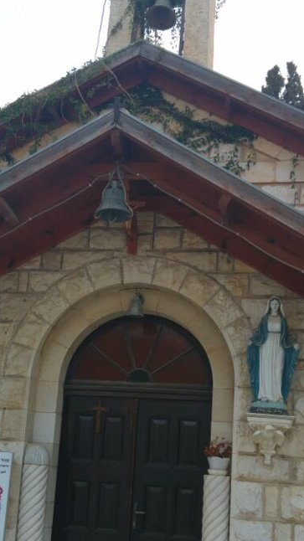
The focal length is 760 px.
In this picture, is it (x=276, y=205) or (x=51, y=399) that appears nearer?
(x=276, y=205)

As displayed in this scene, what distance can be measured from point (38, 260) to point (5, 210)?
3.33ft

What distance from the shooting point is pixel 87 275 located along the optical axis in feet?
24.2

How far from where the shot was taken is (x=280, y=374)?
21.3 feet

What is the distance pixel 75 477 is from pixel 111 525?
58 cm

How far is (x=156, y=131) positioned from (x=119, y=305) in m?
2.01

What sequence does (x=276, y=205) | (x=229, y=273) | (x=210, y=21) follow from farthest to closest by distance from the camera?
(x=210, y=21) > (x=229, y=273) > (x=276, y=205)

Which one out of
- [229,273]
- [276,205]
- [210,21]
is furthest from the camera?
[210,21]

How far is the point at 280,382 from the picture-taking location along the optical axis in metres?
6.47

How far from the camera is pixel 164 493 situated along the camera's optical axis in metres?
7.16

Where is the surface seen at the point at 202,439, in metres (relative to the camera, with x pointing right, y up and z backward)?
(0.49, -1.63, -7.23)

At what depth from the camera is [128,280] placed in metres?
7.33

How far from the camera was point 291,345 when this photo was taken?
21.6ft

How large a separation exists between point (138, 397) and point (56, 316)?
3.77 feet

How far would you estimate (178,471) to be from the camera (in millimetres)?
7185

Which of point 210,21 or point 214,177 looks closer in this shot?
point 214,177

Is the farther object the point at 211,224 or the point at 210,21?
the point at 210,21

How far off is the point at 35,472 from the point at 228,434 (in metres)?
1.83

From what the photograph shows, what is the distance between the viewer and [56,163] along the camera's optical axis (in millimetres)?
6436

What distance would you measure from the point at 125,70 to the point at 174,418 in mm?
3618

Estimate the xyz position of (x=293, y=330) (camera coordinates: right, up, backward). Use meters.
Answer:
(1.27, -0.54, -6.82)

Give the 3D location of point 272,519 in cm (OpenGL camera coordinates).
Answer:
(103, -213, -636)

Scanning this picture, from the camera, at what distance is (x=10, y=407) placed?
7.05 metres
